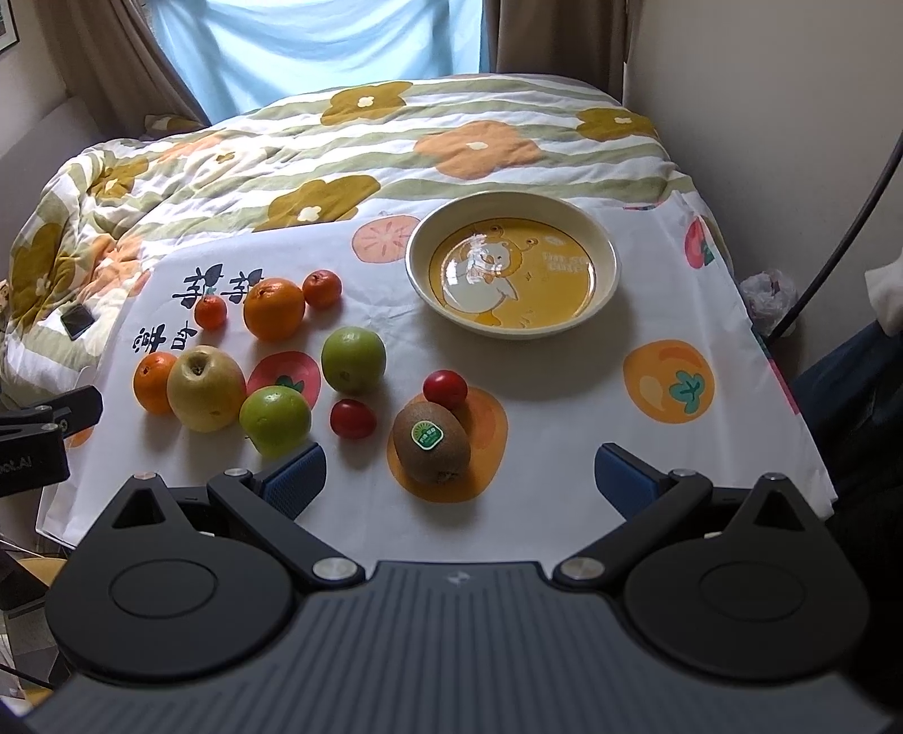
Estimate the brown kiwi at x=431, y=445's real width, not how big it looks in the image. Measured across, the brown kiwi at x=431, y=445 comes to 1.9 inches.
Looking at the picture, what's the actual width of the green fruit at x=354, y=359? The real width of the green fruit at x=354, y=359 is roughly 2.0 inches.
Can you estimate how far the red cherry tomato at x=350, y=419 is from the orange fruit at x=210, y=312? The real-world distance between the orange fruit at x=210, y=312 and the red cherry tomato at x=350, y=419 is approximately 8.2 inches.
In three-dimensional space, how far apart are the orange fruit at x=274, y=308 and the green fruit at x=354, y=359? Measured point to point, the orange fruit at x=274, y=308 and the green fruit at x=354, y=359 are 4.1 inches apart.
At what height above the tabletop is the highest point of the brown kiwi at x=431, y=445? The top of the brown kiwi at x=431, y=445 is 1.5 inches above the tabletop.
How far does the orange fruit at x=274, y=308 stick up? The orange fruit at x=274, y=308 rises 1.9 inches from the tabletop.
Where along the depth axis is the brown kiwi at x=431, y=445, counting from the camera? The camera sees the brown kiwi at x=431, y=445 at a depth of 10.8 inches.
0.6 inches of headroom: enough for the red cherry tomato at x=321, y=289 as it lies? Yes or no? no
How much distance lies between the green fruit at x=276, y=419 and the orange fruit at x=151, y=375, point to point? The estimated distance from the orange fruit at x=151, y=375 to the green fruit at x=276, y=419 is 6.0 inches.
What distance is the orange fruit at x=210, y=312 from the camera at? From the viewpoint of this photo, the orange fruit at x=210, y=312 is 15.0 inches away.
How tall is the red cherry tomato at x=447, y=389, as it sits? As it sits, the red cherry tomato at x=447, y=389 is 1.0 inches tall.
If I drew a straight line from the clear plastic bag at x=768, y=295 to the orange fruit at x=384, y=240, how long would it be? In the real scene, the clear plastic bag at x=768, y=295 and the orange fruit at x=384, y=240 are separated by 31.7 inches, point to point.
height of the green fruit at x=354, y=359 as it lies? The green fruit at x=354, y=359 rises 1.8 inches from the tabletop.
